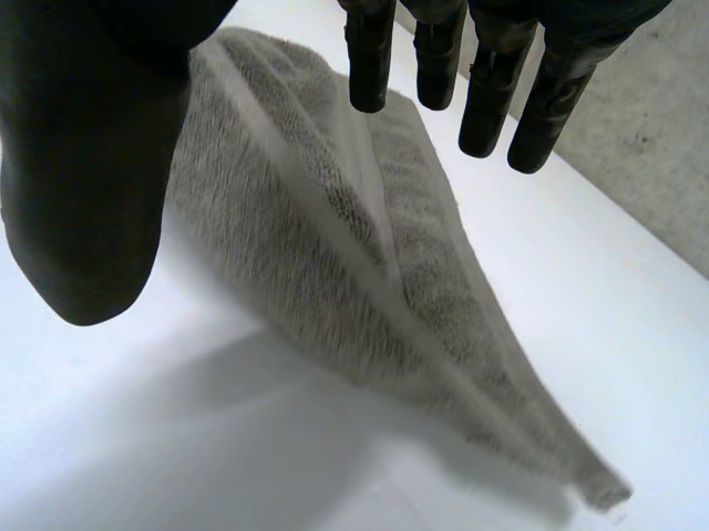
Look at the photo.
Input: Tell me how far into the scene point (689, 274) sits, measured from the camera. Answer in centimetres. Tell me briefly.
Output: 51.1 cm or so.
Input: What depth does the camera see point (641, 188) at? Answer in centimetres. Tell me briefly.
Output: Roughly 55.5 cm.
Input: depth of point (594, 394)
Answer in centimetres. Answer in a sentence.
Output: That's 26.8 cm.
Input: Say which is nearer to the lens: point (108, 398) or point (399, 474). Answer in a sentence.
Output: The nearer one is point (108, 398).
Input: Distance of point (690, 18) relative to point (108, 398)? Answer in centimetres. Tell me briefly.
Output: Around 65.5 cm.
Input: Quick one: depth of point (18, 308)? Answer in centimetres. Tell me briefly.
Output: Depth: 16.1 cm.
